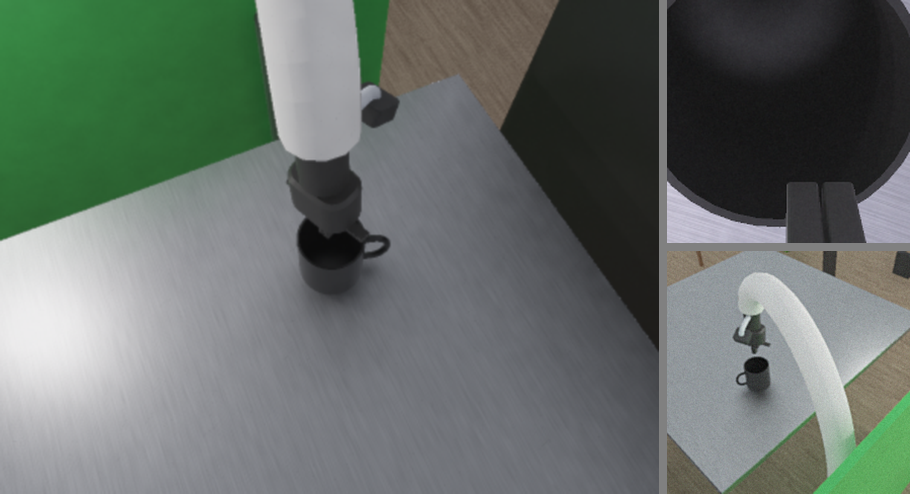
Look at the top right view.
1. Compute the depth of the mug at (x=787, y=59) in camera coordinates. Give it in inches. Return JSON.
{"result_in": 10.8}
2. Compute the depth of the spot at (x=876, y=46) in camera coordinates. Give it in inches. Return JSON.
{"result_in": 9.9}
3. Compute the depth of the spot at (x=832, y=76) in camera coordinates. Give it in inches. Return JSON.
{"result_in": 10.9}
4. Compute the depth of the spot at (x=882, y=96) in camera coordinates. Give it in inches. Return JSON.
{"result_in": 9.1}
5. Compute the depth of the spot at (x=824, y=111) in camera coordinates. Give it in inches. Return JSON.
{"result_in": 10.8}
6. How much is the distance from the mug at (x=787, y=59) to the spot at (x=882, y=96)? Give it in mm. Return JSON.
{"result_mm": 57}
